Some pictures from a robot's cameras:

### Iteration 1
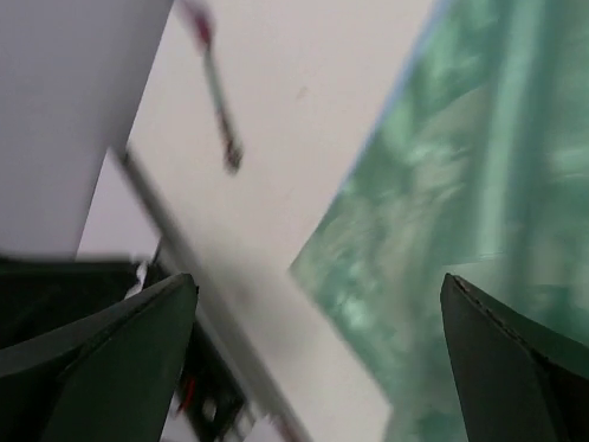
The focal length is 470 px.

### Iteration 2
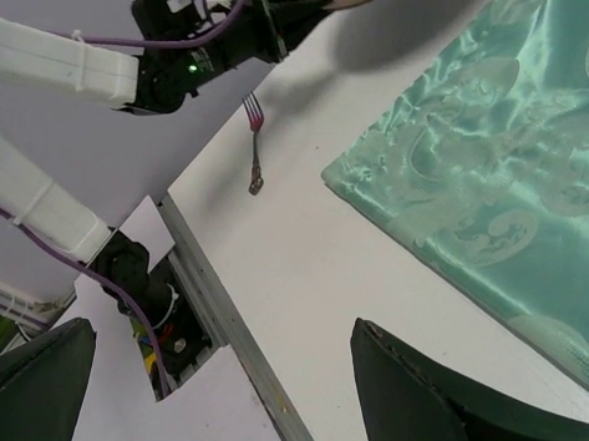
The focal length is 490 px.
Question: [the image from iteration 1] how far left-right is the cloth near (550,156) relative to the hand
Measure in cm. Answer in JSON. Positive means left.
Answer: {"left_cm": -11.8}

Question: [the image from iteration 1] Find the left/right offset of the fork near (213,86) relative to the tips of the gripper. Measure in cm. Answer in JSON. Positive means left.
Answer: {"left_cm": 12.0}

